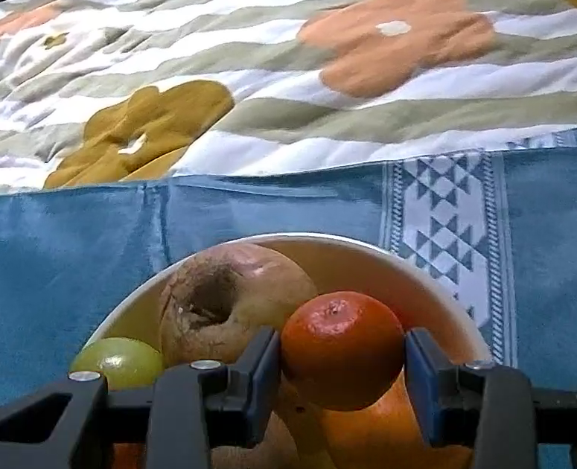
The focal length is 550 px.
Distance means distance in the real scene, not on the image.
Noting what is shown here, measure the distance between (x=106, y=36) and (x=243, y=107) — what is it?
48.2 centimetres

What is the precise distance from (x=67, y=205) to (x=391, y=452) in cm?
31.4

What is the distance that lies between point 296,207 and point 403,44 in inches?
19.63

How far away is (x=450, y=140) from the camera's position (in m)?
0.612

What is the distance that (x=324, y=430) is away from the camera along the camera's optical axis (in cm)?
20.4

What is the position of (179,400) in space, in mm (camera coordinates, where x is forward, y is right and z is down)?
(88, -18, 27)

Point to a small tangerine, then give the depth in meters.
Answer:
[342, 348], 0.132 meters

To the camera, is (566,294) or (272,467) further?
(566,294)

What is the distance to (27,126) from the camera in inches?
36.24

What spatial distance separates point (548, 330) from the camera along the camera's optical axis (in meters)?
0.235

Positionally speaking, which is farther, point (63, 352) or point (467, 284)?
point (63, 352)

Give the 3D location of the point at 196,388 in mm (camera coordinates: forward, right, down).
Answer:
(93, -16, 27)

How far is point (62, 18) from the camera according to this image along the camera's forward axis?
111.8cm

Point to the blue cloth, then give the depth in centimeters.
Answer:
[33,266], 37.1 centimeters

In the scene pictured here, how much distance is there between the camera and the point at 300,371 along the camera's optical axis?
0.136m

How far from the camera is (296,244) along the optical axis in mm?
275

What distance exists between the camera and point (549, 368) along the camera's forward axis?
8.80 inches

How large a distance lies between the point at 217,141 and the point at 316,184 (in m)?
0.374

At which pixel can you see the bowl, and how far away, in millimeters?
[450,303], 229 millimeters

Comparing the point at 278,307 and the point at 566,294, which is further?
the point at 566,294
